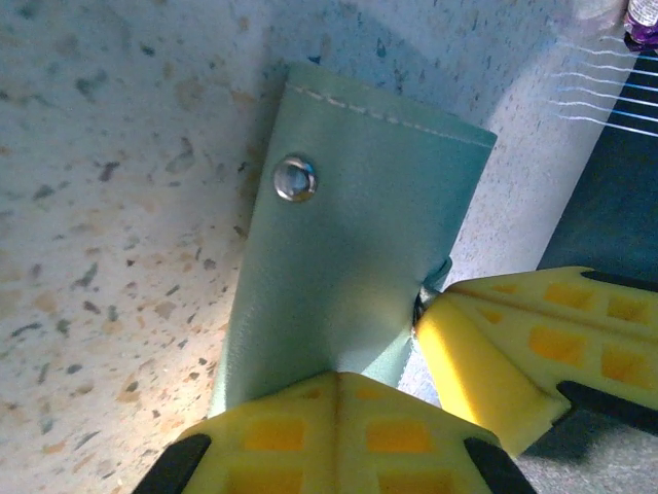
For this image, determine the depth of the surface at column 301, row 248. (in centimeters)
Answer: about 6.7 centimeters
Estimate how far from the lens the surface at column 368, row 122 is. (in centimeters)
Answer: about 6.4 centimeters
distance from camera to the surface at column 176, row 426 (centimeters)?
Answer: about 7.8 centimeters
